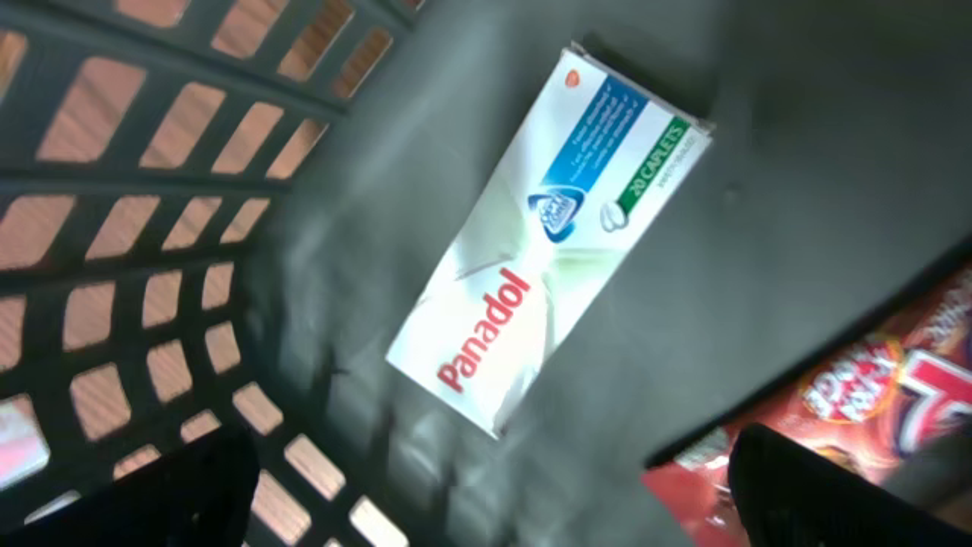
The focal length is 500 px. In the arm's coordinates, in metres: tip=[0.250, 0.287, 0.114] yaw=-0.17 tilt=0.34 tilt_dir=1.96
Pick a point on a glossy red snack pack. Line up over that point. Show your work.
Glossy red snack pack: pixel (883, 397)
Where the gripper would land: (529, 335)
Error right in the picture ~ 0.112 m
Error up in the picture ~ -0.013 m
Picture right, in the arm's axes = (cos(yaw), sin(yaw)) = (cos(-0.17), sin(-0.17)) = (0.986, -0.169)
Picture up, in the arm's axes = (-sin(yaw), cos(yaw)) = (0.169, 0.986)
Move = error right * picture right + error up * picture up = 0.112 * (0.986, -0.169) + (-0.013) * (0.169, 0.986) = (0.108, -0.032) m
Target = tip + move = (0.250, 0.287) + (0.108, -0.032) = (0.358, 0.255) m
Distance to move = sqrt(0.108**2 + (-0.032)**2) = 0.113 m
Lined up before moving (within 0.02 m)? 0.113 >= 0.02, so no
